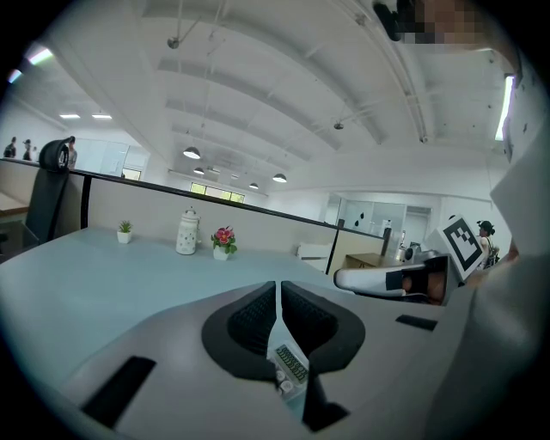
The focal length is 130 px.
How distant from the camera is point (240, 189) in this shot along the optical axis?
583.9 cm

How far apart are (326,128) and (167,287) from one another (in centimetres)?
430.4

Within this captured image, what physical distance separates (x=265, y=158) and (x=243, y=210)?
5.109 metres

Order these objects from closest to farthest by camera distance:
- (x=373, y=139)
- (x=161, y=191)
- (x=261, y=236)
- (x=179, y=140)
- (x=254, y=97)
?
1. (x=161, y=191)
2. (x=261, y=236)
3. (x=254, y=97)
4. (x=373, y=139)
5. (x=179, y=140)

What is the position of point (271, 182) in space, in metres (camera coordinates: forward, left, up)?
(6.141, 0.131, 1.715)

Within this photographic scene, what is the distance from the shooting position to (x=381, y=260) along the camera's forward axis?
126.8cm

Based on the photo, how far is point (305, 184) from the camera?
16.702 feet

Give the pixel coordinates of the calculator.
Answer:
[290,364]

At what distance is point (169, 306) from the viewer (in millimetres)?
204

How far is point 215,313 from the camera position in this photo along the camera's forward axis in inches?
2.27

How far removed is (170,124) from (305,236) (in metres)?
5.352

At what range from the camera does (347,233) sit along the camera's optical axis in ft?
4.129

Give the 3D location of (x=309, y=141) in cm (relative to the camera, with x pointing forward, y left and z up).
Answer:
(381.3, -114.7, 251.2)

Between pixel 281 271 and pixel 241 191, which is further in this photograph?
pixel 241 191

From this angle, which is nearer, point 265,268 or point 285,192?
point 265,268

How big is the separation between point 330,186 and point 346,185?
58.1cm

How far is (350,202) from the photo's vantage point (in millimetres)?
5083

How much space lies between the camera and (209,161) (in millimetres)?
5266
